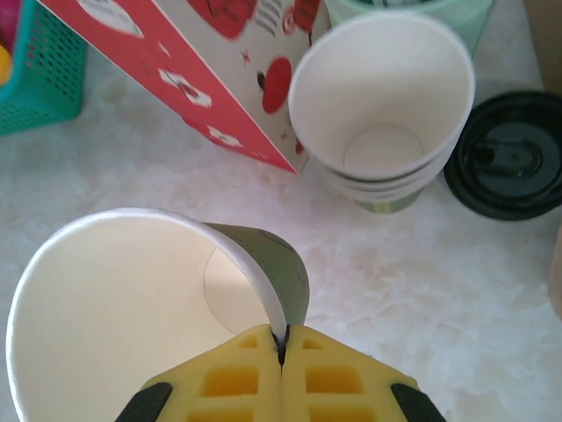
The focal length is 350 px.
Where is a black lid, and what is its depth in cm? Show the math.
Pixel: (504, 154)
Opposite edges: (502, 94), (502, 220)
Size in the image = 220 - 94 = 126 px
Real size ≈ 9.2 cm
Depth = focal length * real size / size in the image = 350 * 9.2 / 126 = 25.6 cm
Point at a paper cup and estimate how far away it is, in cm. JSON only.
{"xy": [133, 299], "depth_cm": 13.5}
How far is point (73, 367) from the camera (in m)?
0.114
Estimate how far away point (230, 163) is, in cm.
36.8
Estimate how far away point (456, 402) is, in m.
0.263
